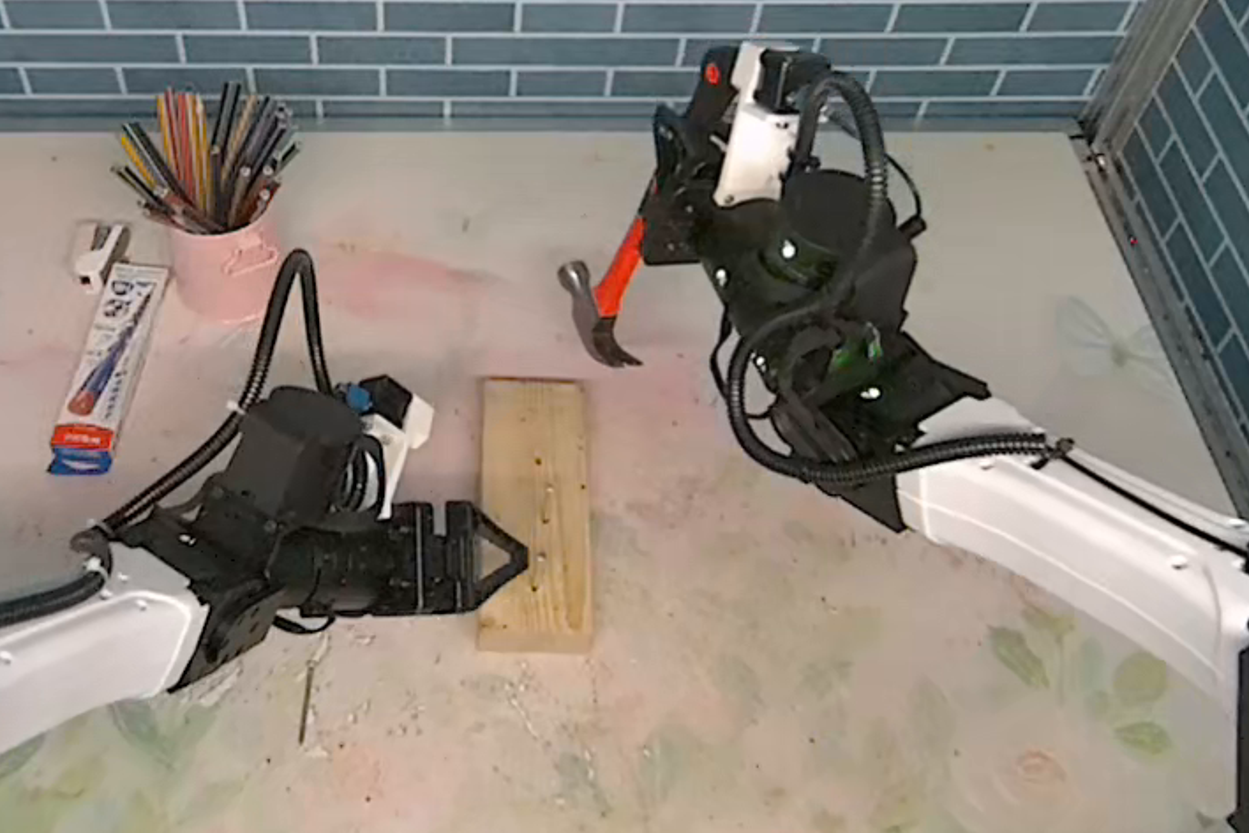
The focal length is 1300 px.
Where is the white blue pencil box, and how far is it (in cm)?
(89, 422), 101.2 cm
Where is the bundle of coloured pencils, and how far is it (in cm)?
(194, 163), 104.4 cm
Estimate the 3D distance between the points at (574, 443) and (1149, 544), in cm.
49.1
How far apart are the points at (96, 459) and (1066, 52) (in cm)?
94.2
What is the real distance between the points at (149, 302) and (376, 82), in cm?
31.3
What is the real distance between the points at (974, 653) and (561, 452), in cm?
32.1
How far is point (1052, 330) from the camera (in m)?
1.089
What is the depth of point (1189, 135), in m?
1.151
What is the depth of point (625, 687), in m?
0.896
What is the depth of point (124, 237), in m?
1.128
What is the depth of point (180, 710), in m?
0.882
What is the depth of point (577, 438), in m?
0.981
